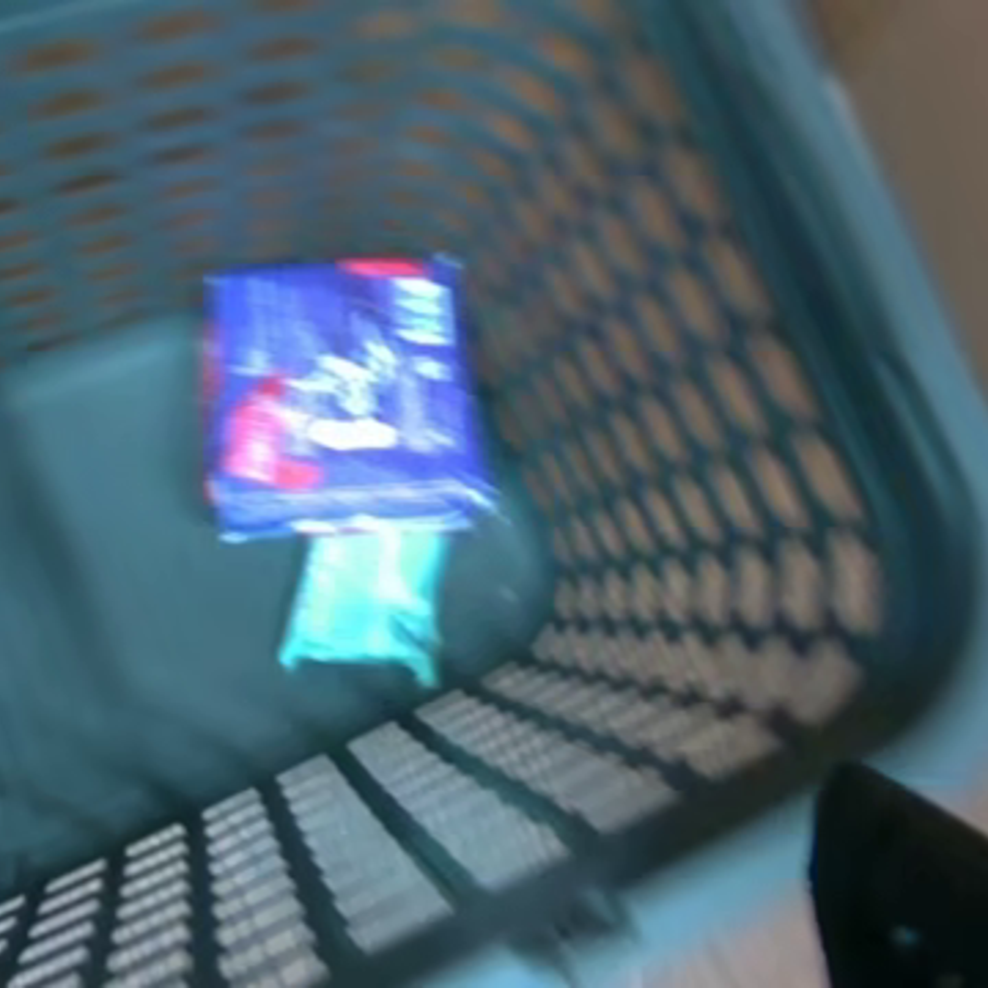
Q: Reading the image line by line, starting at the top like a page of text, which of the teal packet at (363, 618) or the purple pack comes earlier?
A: the purple pack
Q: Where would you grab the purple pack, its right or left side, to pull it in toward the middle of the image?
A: right
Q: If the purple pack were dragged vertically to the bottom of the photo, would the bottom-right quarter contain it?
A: no
